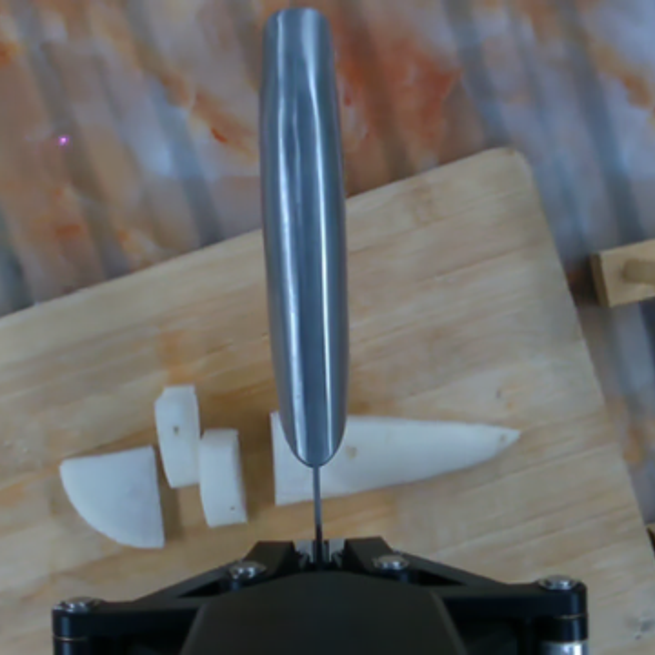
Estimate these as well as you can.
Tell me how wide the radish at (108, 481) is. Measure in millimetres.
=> 30 millimetres.
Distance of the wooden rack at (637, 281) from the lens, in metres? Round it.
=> 0.32 metres.
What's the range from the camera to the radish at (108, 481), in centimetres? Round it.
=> 31 centimetres.
